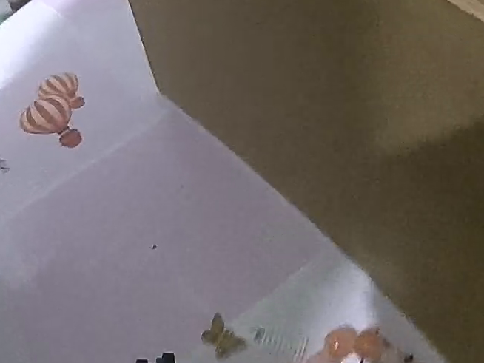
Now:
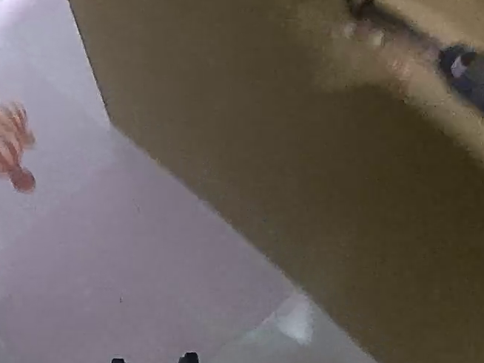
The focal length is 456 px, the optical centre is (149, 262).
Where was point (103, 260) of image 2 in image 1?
[142, 211]
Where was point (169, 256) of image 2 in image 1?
[206, 208]
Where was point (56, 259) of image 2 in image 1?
[96, 209]
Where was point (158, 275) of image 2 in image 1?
[193, 225]
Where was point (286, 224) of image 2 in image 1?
[315, 162]
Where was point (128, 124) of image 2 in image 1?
[173, 86]
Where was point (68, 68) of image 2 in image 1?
[121, 42]
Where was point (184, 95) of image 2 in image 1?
[218, 38]
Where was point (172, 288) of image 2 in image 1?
[207, 238]
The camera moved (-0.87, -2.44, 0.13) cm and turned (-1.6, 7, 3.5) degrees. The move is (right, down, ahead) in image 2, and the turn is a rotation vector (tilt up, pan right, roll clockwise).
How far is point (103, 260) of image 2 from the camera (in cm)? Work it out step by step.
Same point in image 1: (142, 211)
Lens distortion: small
Without the rotation = (142, 211) rotated by (1.6, -7, -3.5) degrees = (82, 200)
Disparity in y = 200 - 260 = -60 px
Pixels from centre = 200 - 262 = -62 px
Depth = (focal length * move down - pixels from centre * move ahead) / disparity = (456 * (-2.44) - (-62) * 0.13) / (-60) = (-1112.64 - (-8.06)) / (-60) = -1104.58 / (-60) = 18.4 cm
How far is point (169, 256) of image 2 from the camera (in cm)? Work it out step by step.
Same point in image 1: (206, 208)
Lens distortion: small
Without the rotation = (206, 208) rotated by (1.6, -7, -3.5) degrees = (146, 194)
Disparity in y = 194 - 256 = -62 px
Pixels from centre = 194 - 262 = -68 px
Depth = (focal length * move down - pixels from centre * move ahead) / disparity = (456 * (-2.44) - (-68) * 0.13) / (-62) = (-1112.64 - (-8.84)) / (-62) = -1103.8 / (-62) = 17.8 cm
